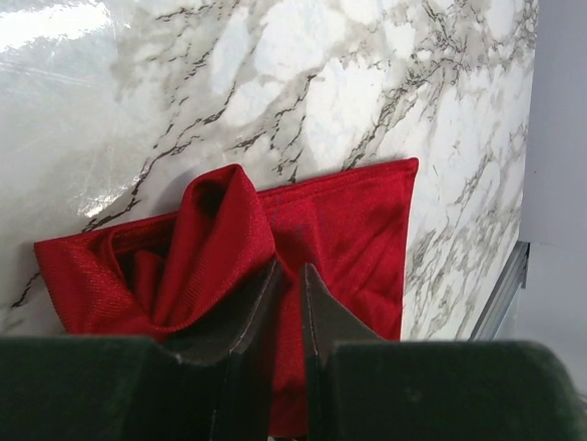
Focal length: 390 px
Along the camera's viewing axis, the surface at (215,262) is 0.114 meters out.
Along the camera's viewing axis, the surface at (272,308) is 0.129 meters out.
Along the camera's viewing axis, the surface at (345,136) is 0.180 meters out.
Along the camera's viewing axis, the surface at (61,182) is 0.094 meters out.
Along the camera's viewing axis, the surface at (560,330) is 0.636 meters out.
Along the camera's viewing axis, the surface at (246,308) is 0.098 meters out.
